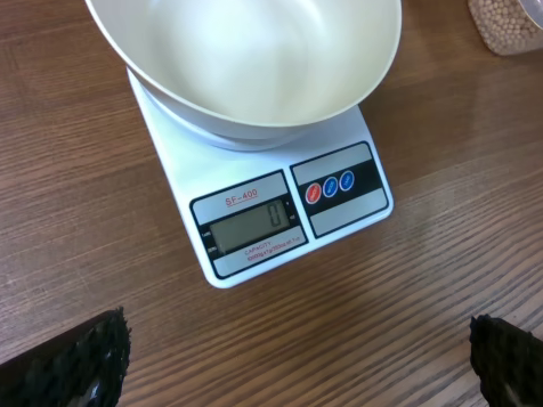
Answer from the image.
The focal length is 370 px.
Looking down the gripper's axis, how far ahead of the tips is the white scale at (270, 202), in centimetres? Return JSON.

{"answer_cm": 15.9}

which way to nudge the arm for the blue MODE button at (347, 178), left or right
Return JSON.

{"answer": "right"}

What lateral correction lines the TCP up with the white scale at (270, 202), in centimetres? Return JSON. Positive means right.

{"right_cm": -2.6}

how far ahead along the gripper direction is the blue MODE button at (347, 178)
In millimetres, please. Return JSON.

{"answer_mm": 186}

